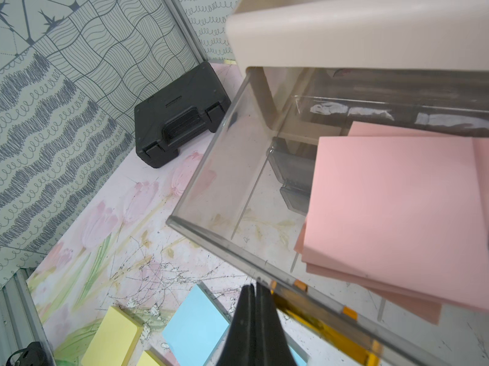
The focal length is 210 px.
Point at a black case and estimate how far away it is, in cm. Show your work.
Location: (186, 109)
Edges: (135, 144), (223, 87)
Size in pixels = sqrt((223 - 135)^2 + (144 - 87)^2) = 105 px
Real size ≈ 22.5 cm
Distance from the camera = focal length * real size / size in pixels = 210 * 22.5 / 105 = 45.0 cm
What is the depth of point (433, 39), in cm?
9.0
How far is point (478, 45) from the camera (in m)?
0.085
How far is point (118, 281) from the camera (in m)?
0.378
